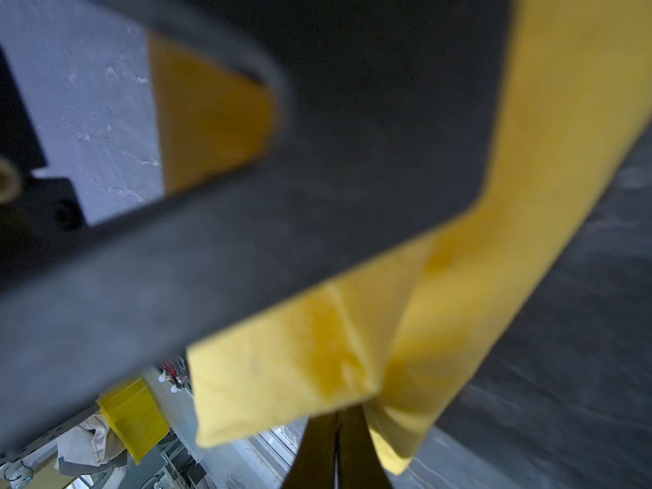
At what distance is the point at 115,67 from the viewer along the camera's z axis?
0.128 metres

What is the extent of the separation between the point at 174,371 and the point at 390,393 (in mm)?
301

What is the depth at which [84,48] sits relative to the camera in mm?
143

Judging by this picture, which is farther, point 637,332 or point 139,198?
point 139,198

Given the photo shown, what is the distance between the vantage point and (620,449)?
56 mm

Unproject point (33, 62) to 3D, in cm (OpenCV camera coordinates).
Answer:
(-22.4, -13.1, 21.4)

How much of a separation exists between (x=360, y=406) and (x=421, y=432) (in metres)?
0.023

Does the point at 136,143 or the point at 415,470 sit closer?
the point at 415,470

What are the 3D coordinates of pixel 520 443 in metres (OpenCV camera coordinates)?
(0.051, 0.048, 0.071)

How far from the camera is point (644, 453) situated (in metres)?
0.053

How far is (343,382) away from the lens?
0.250 feet

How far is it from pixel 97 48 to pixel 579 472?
0.229 meters

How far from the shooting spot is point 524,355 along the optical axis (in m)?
0.060

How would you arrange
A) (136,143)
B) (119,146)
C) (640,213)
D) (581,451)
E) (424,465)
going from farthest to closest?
(119,146) → (136,143) → (424,465) → (581,451) → (640,213)

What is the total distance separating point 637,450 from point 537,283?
3.8cm

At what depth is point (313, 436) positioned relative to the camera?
0.068 meters

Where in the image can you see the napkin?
(300, 360)

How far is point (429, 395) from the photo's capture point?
0.078 m
